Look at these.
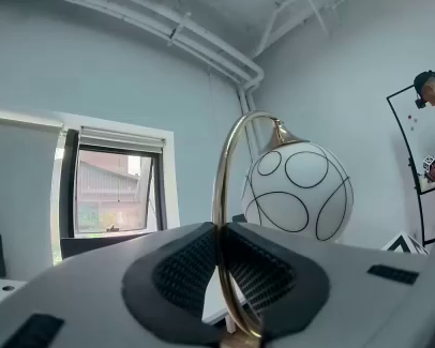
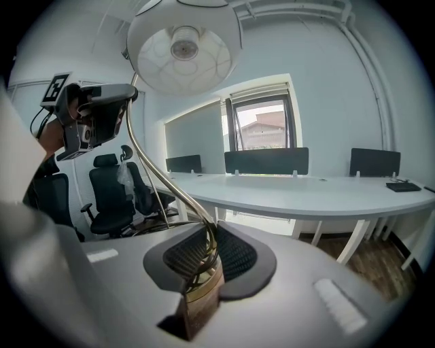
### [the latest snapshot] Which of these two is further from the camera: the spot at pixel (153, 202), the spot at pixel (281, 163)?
My answer is the spot at pixel (153, 202).

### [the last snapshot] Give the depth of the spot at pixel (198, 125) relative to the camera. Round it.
Its depth is about 1.4 m.

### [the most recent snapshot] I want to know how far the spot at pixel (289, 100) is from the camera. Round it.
Maybe 0.9 m.

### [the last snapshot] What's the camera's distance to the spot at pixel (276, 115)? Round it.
I'd estimate 1.0 m.

